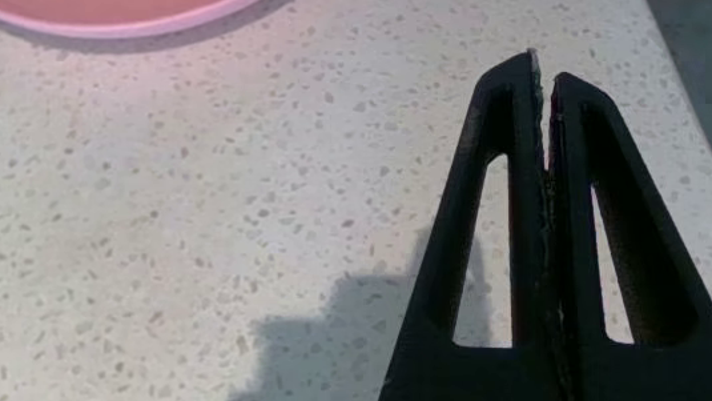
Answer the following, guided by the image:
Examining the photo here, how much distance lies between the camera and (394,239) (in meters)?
0.287

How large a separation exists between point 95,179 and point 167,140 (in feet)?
0.088

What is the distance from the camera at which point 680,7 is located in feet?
1.904

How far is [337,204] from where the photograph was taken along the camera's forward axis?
11.59 inches

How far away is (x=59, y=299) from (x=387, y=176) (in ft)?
0.366

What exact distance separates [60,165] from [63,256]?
0.034 m

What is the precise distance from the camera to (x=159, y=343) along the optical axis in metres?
0.280

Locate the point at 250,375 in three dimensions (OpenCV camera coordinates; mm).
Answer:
(-31, 53, 273)

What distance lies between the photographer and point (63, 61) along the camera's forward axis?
32.7cm

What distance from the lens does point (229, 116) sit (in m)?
0.312

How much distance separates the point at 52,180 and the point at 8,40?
65 millimetres

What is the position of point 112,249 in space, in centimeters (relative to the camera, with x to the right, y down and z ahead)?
(-7.8, 1.6, 29.3)

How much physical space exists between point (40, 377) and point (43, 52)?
121 mm

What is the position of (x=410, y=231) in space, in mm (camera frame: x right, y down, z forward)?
(19, 10, 288)

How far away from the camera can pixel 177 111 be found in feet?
1.031

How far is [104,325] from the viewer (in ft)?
0.930

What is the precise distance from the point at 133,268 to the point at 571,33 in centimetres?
17.7

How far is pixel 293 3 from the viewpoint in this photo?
33.2cm
